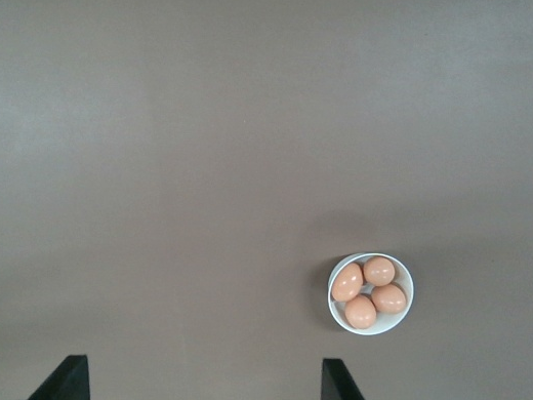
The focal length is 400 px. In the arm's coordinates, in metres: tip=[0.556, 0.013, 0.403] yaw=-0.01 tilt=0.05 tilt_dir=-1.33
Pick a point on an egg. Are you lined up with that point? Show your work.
Egg: pixel (347, 284)
Spot straight below the gripper: (221, 217)
Gap right in the picture ≈ 0.172 m
Gap up in the picture ≈ -0.088 m
Picture right, in the arm's axes = (cos(yaw), sin(yaw)) = (cos(-0.01), sin(-0.01)) = (1.000, -0.010)
Picture up, in the arm's axes = (-sin(yaw), cos(yaw)) = (0.010, 1.000)
Move = gap right × picture right + gap up × picture up = 0.172 × (1.000, -0.010) + (-0.088) × (0.010, 1.000) = (0.171, -0.090) m
New position = tip + move = (0.556, 0.013) + (0.171, -0.090) = (0.727, -0.077) m
Length of the move = √(0.171² + (-0.090)²) = 0.193 m
Lined up (within 0.02 m)? 0.193 ≥ 0.02, so no
